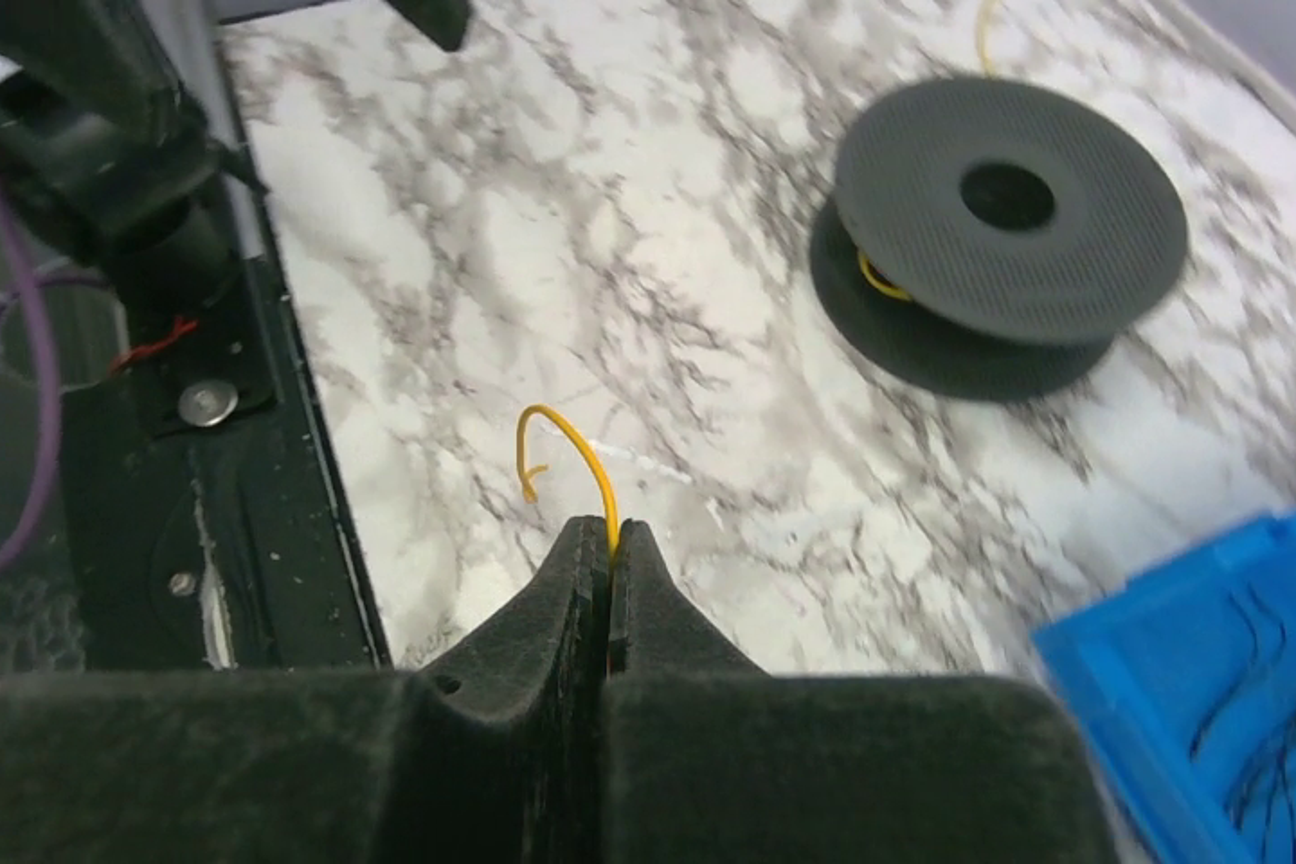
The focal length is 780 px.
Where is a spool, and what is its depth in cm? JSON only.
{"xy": [1001, 234], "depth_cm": 42.1}
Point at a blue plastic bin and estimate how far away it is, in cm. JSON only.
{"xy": [1230, 665], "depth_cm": 38.1}
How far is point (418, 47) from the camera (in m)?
0.57
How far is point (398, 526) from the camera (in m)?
0.40
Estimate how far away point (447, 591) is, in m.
0.39
